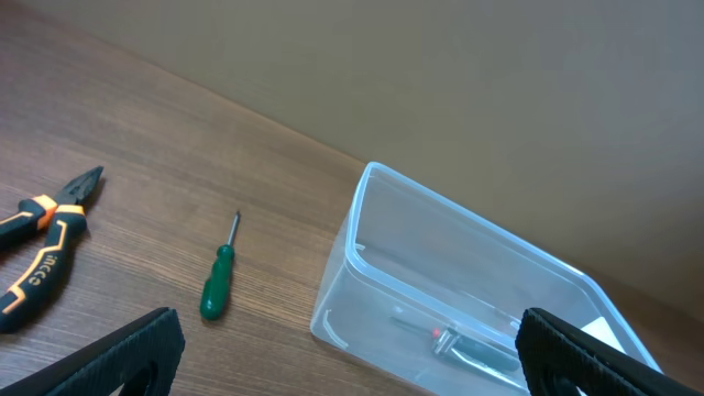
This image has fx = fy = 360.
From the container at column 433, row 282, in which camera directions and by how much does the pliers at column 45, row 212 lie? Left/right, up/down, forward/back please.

320 mm to the left, 92 mm up and 185 mm back.

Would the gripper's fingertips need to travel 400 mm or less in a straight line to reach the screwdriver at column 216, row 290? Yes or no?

Yes.

